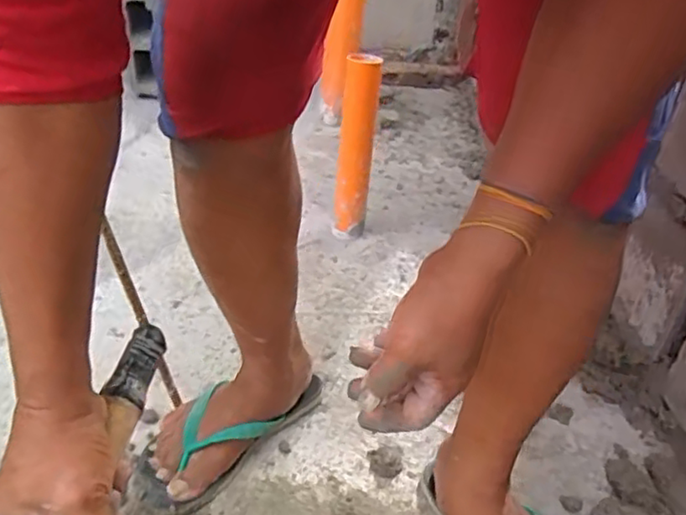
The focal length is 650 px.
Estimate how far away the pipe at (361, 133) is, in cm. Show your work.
Opposite edges: (366, 54), (346, 235)
Physical size ≈ 29.8 cm
Size in the image = √((366 − 346)² + (235 − 54)²) = 182 px
Distance from the camera = focal length × physical size / size in the image = 650 × 29.8 / 182 = 106.4 cm
